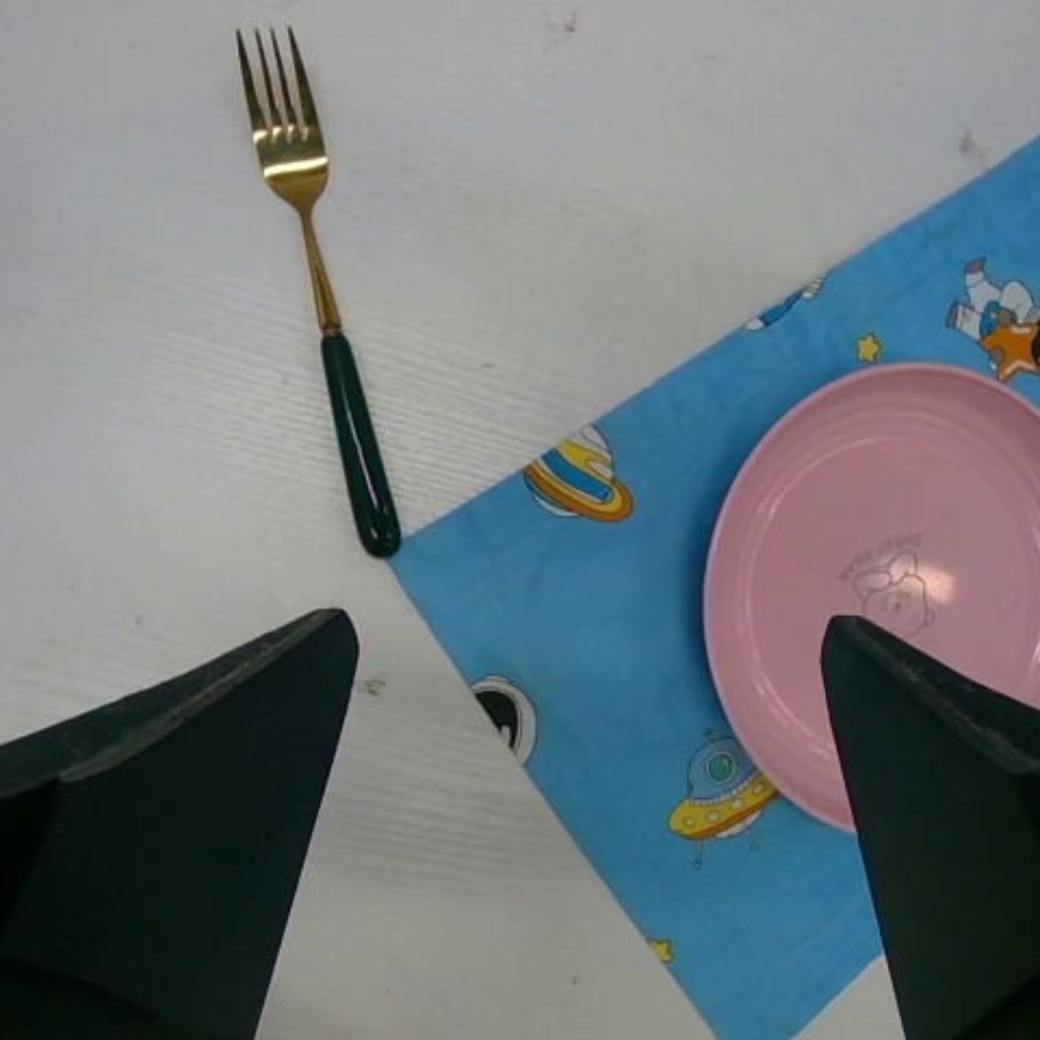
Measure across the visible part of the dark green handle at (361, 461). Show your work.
Real size ≈ 8.5 cm
Endpoints: (329, 332), (385, 557)
Size in pixels = √((385 - 329)² + (557 - 332)²) = 232 px
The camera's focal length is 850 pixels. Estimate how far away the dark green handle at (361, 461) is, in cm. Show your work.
Distance = focal length × real size / size in pixels = 850 × 8.5 / 232 = 31.1 cm
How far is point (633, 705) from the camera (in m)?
0.34
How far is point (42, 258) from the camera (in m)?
0.29
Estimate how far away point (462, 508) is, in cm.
32.6
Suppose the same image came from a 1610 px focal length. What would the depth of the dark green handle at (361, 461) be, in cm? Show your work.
Distance = focal length × real size / size in pixels = 1610 × 8.5 / 232 = 59.0 cm
